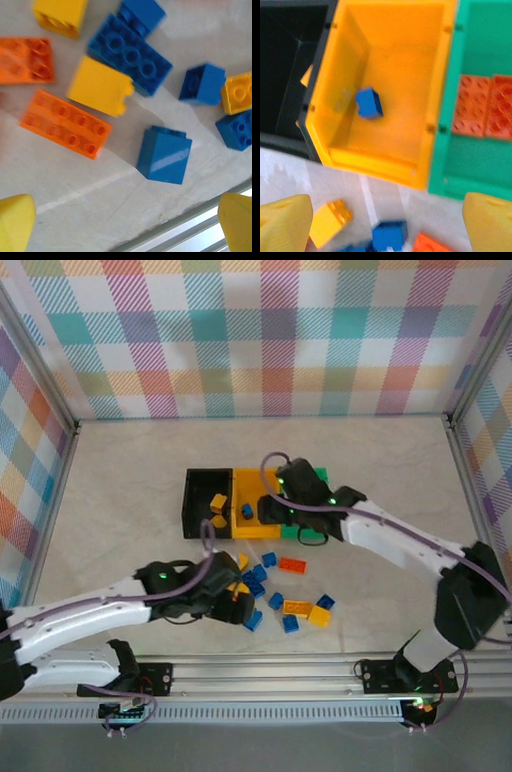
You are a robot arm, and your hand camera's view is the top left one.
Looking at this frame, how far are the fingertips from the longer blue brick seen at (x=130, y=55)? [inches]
4.5 inches
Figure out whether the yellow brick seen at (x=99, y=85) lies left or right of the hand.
left
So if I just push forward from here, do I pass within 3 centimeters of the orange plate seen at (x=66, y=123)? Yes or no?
no
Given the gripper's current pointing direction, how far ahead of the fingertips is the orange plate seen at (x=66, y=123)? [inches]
2.9 inches
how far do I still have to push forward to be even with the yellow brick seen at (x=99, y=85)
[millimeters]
78 millimeters
